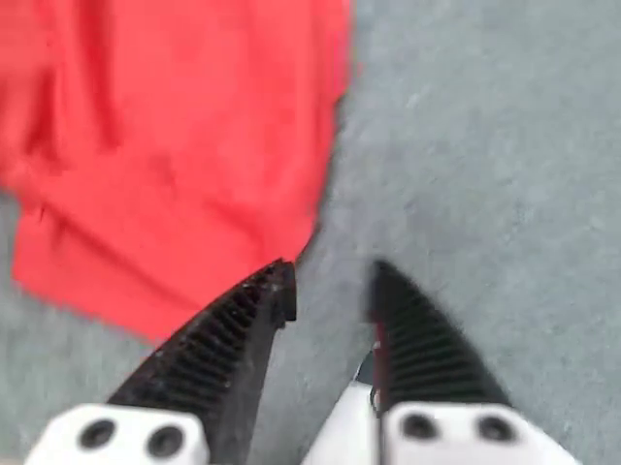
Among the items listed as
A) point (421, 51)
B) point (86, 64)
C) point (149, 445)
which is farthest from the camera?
point (421, 51)

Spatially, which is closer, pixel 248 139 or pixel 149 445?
pixel 149 445

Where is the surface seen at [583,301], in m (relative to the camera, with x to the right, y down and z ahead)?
(0.204, 0.056, 0.324)

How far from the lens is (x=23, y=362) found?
0.665 ft

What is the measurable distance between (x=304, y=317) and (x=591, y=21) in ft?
1.085

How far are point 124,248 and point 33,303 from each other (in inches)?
1.85

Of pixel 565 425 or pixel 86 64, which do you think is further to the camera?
pixel 565 425

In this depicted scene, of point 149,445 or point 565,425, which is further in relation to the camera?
point 565,425

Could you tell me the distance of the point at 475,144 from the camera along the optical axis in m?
0.308

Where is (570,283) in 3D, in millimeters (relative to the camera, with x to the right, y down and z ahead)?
(192, 42, 321)

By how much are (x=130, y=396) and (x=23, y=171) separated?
0.168 m

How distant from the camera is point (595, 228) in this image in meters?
0.334

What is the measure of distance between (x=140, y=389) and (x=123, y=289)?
143 millimetres

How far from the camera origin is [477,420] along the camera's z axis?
7.5 cm

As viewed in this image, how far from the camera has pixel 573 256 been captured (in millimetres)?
325

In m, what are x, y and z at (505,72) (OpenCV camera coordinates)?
(0.147, -0.113, 0.326)

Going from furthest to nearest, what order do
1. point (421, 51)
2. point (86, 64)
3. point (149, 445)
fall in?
point (421, 51) > point (86, 64) > point (149, 445)

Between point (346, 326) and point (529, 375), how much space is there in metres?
0.143

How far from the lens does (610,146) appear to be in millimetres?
347

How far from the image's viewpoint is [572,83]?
34.3 centimetres

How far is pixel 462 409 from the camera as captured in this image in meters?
0.078

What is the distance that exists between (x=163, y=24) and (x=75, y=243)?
0.124 meters

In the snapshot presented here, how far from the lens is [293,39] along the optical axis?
26.2 centimetres
